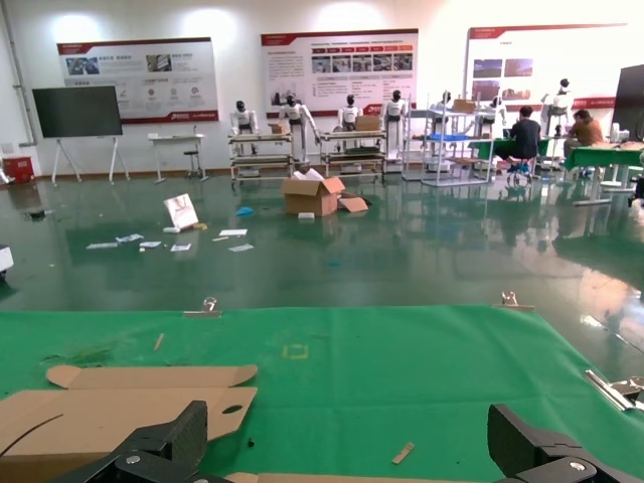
Straight-line distance, the green bench at (403, 373) to the surface at (369, 120): 20.8 ft.
In camera coordinates, the surface at (369, 120) has a depth of 21.2 ft.
Of the green bench at (403, 373) and the surface at (620, 245), the one nearer the lens is the green bench at (403, 373).
